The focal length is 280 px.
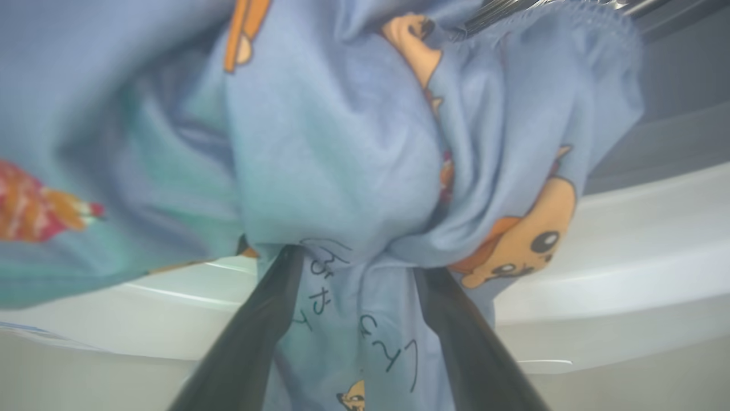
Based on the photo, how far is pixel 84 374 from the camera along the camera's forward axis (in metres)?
0.24

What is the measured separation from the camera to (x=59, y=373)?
0.24m
